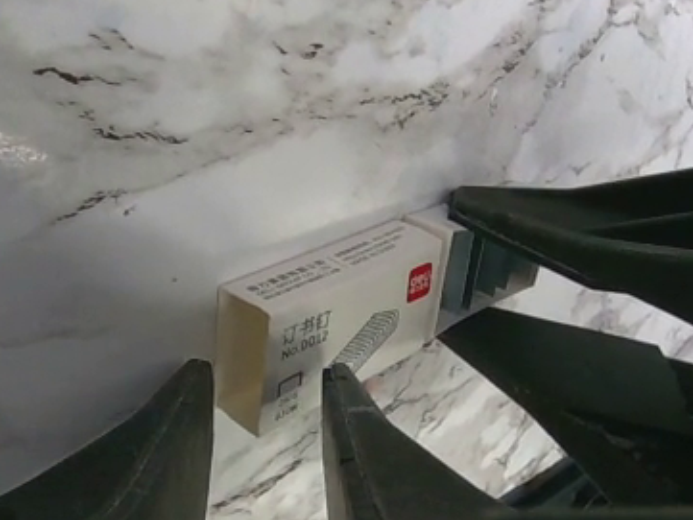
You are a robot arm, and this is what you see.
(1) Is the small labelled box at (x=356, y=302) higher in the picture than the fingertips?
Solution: Yes.
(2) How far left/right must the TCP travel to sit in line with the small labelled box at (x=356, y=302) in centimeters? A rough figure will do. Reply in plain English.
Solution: Laterally, the small labelled box at (x=356, y=302) lies away from the gripper tips by 2 centimetres right.
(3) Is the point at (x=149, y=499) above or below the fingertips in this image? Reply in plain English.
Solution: The point at (x=149, y=499) appears below the fingertips in the image.
